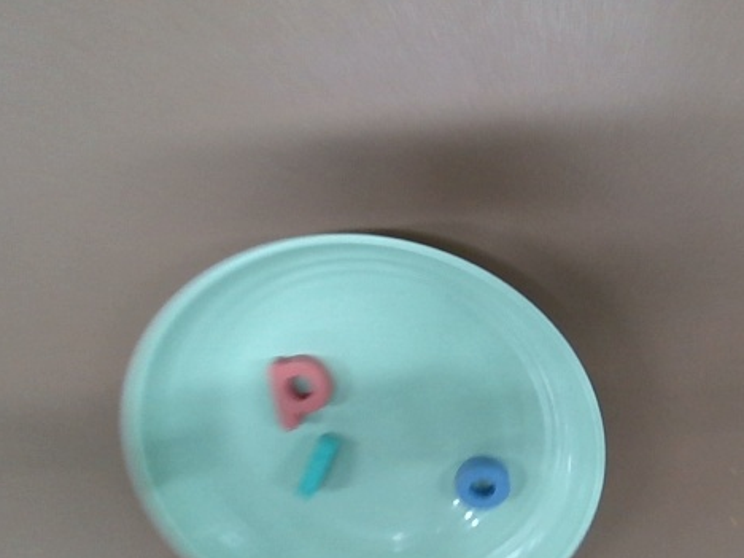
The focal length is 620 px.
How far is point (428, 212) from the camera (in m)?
0.236
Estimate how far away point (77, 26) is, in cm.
21.6
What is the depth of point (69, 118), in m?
0.230
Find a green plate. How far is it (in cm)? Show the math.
Position in the image: (449, 368)
Endpoints: (149, 327), (579, 543)
Span in the image = sqrt((579 - 149)^2 + (543 - 327)^2) = 481 px
Real span: about 19.7 cm
Depth = focal length * real span / span in the image = 620 * 19.7 / 481 = 25.4 cm
